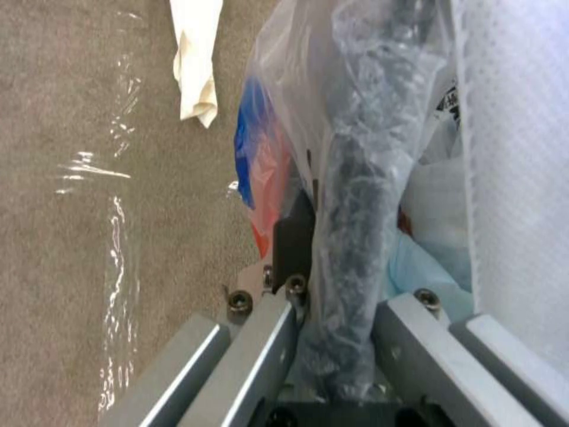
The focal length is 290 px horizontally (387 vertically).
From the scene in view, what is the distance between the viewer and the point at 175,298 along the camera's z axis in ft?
1.330

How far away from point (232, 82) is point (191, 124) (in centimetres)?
8.8

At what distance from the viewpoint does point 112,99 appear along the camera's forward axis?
41.9 centimetres

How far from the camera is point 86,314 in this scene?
374 mm

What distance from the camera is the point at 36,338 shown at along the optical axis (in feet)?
1.167

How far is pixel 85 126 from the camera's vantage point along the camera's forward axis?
0.404 m

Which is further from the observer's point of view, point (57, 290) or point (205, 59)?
point (205, 59)

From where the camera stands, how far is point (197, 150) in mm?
442

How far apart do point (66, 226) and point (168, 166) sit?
142 millimetres

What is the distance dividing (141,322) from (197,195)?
0.496ft

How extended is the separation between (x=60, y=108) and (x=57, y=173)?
0.071 metres

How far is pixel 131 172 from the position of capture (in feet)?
1.353

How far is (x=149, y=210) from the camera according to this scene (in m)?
0.412

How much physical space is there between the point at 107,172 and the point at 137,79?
0.378 ft

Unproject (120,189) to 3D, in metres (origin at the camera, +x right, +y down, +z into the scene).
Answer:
(-0.229, -0.027, 0.405)

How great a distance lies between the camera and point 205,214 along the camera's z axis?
0.432m

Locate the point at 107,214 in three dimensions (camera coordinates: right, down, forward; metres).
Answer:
(-0.243, 0.000, 0.396)

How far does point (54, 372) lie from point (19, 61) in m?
0.317

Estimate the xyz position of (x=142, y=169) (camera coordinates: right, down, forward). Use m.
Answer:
(-0.204, -0.049, 0.417)

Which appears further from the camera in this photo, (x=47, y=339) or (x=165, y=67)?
(x=165, y=67)
